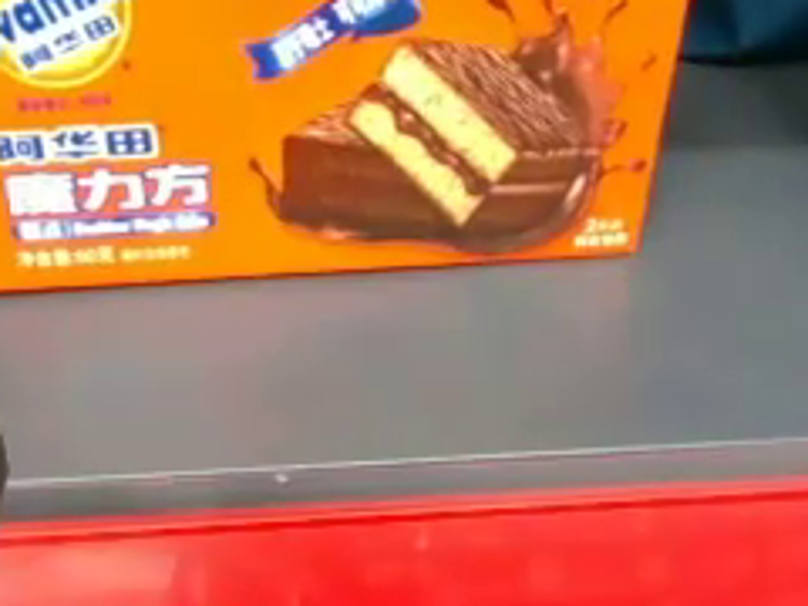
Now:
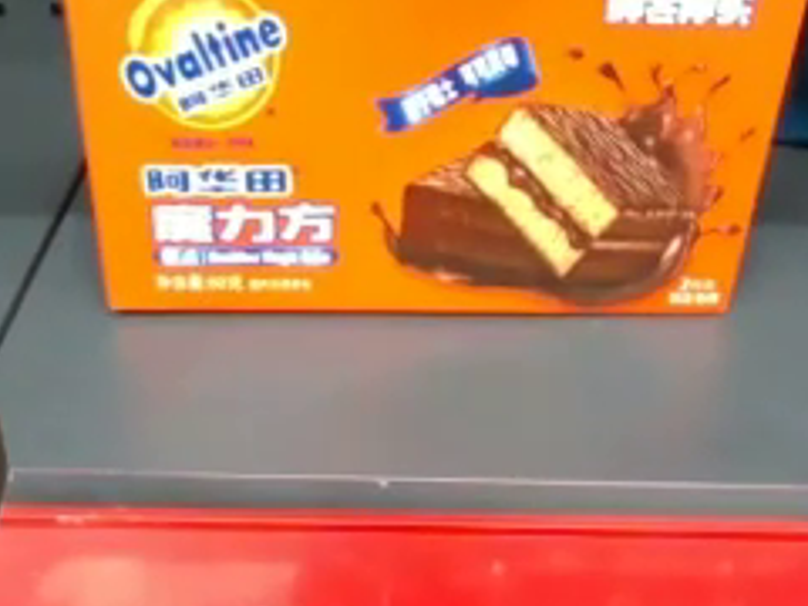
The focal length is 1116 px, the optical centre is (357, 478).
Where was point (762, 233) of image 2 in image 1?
[666, 164]
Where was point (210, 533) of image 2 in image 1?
[98, 545]
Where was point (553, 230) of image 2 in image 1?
[448, 177]
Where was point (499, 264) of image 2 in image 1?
[392, 216]
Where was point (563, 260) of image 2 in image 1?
[461, 208]
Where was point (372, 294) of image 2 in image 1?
[257, 257]
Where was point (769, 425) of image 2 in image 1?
[687, 377]
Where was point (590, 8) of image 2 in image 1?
out of view
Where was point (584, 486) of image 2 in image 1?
[499, 461]
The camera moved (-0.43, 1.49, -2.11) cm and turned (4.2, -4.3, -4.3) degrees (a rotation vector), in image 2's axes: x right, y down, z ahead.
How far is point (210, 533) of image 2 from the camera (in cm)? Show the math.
Same point in image 1: (98, 545)
Lens distortion: small
Without the rotation = (98, 545) rotated by (-4.2, 4.3, 4.3) degrees = (176, 610)
Disparity in y = 610 − 533 = 77 px
Pixels from centre = 610 − 478 = 132 px
Depth = (focal length × move down − pixels from centre × move ahead) / disparity = (1116 × 1.49 − 132 × (-2.11)) / 77 = (1662.84 − (-278.52)) / 77 = 1941.36 / 77 = 25.2 cm
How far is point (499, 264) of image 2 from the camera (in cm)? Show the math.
Same point in image 1: (392, 216)
Lens distortion: small
Without the rotation = (392, 216) rotated by (-4.2, 4.3, 4.3) degrees = (491, 306)
Disparity in y = 306 − 264 = 42 px
Pixels from centre = 306 − 478 = -172 px
Depth = (focal length × move down − pixels from centre × move ahead) / disparity = (1116 × 1.49 − (-172) × (-2.11)) / 42 = (1662.84 − 362.92) / 42 = 1299.92 / 42 = 31.0 cm
